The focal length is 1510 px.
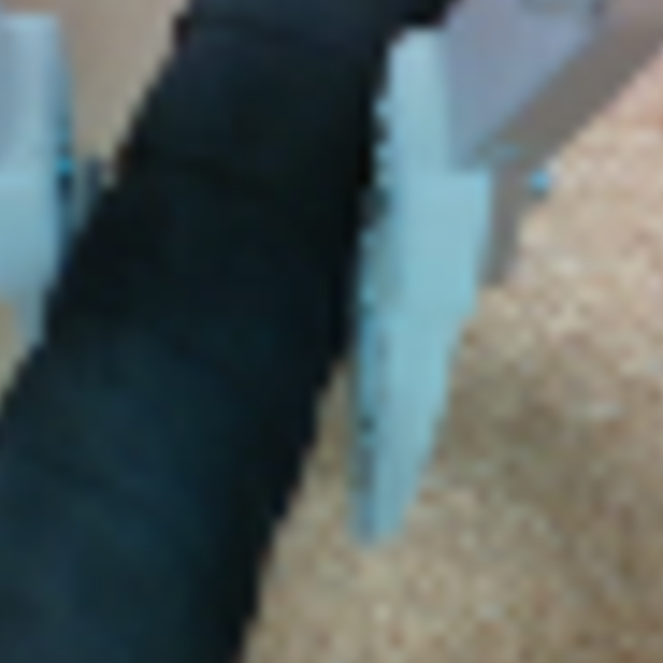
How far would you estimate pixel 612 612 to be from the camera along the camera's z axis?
0.285 m

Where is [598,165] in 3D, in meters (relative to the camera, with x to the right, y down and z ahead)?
(0.061, -0.038, 0.355)

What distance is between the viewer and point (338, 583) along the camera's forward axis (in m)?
0.297

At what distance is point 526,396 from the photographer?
0.318 meters

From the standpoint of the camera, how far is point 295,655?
289 millimetres

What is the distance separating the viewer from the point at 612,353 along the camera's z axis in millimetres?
322

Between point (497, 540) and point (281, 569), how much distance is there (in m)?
0.043

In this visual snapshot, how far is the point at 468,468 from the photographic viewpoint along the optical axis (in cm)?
31.0

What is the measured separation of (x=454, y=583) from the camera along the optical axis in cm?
29.4

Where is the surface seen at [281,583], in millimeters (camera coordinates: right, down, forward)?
(-10, 50, 299)

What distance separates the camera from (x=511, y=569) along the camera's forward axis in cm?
29.4

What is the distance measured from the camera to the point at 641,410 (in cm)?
31.2

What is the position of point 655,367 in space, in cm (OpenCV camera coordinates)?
(6.7, 0.8, 31.8)
